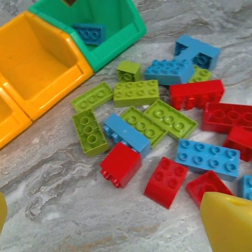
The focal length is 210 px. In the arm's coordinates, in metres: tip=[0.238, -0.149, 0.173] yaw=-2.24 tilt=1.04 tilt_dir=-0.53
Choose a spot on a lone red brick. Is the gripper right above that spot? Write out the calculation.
Lone red brick: at (120, 164)
Going straight down, the gripper lands at: (135, 236)
Gap right in the picture ≈ -0.007 m
Gap up in the picture ≈ 0.071 m
Picture right, in the arm's axes = (cos(yaw), sin(yaw)) = (cos(-2.24), sin(-2.24)) = (-0.620, -0.784)
Picture up, in the arm's axes = (-sin(yaw), cos(yaw)) = (0.784, -0.620)
Move = gap right · picture right + gap up · picture up = -0.007 · (-0.620, -0.784) + 0.071 · (0.784, -0.620) = (0.060, -0.039) m
New position = tip + move = (0.238, -0.149) + (0.060, -0.039) = (0.298, -0.188) m
Length of the move = √(0.060² + (-0.039)²) = 0.072 m
Lined up (within 0.02 m)? 0.072 ≥ 0.02, so no
